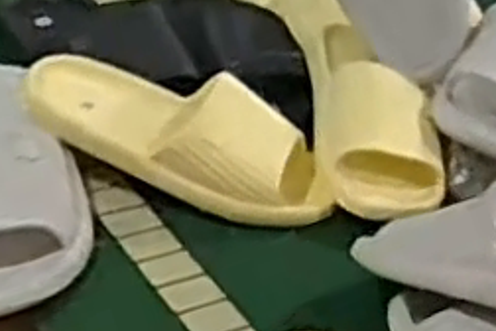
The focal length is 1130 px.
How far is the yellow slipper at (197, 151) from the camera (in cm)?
87.9
